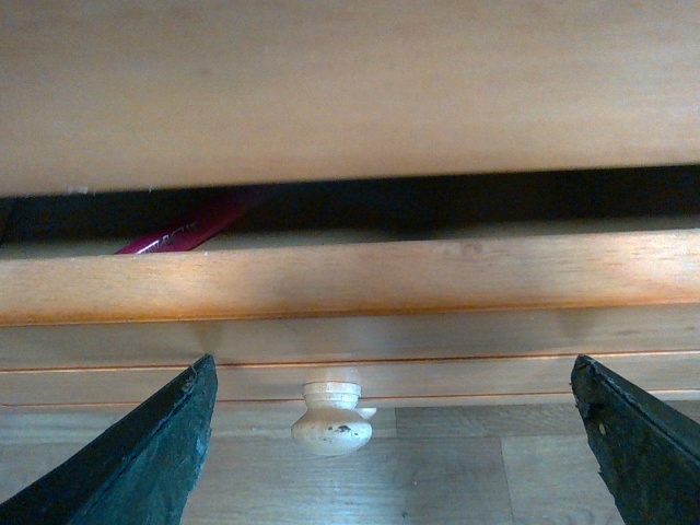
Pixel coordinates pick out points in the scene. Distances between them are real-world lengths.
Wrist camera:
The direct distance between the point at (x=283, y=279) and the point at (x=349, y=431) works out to 5.7 cm.
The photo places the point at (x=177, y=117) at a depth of 6.3 cm.
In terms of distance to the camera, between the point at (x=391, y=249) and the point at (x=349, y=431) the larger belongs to the point at (x=349, y=431).
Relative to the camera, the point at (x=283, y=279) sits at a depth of 7.4 cm.
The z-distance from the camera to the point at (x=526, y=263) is 7.1 cm.
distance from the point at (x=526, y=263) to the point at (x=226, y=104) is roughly 5.2 cm
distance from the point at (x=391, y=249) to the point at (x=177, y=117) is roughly 3.7 cm
